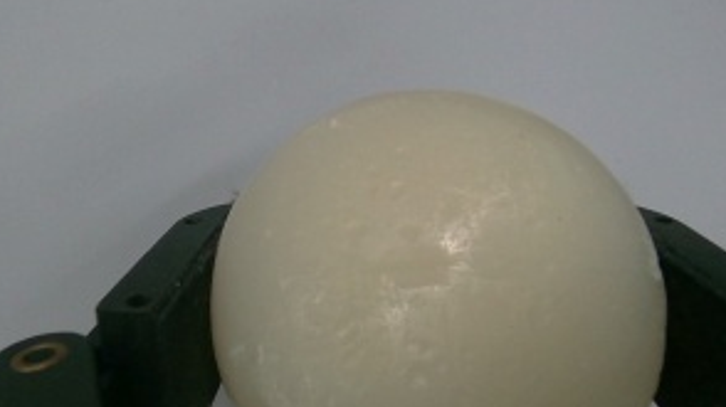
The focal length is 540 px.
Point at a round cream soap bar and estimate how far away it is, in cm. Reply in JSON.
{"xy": [440, 287], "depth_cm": 6.5}
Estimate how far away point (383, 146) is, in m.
0.07
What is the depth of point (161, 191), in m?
0.13
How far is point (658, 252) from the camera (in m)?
0.08
